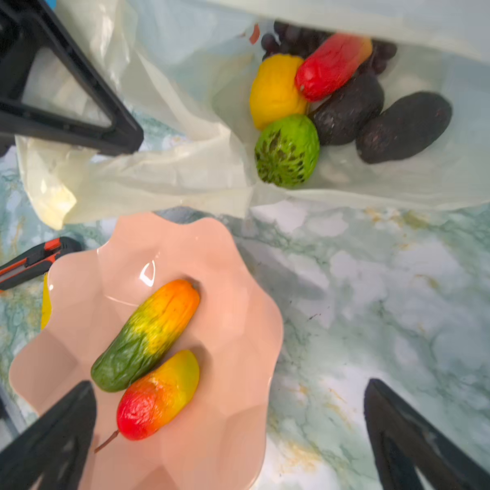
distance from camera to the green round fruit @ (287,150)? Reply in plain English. It's roughly 0.26m from the lens.
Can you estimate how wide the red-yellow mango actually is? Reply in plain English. Close to 0.04m.
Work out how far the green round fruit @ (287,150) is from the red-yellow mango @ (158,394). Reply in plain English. Close to 0.23m.
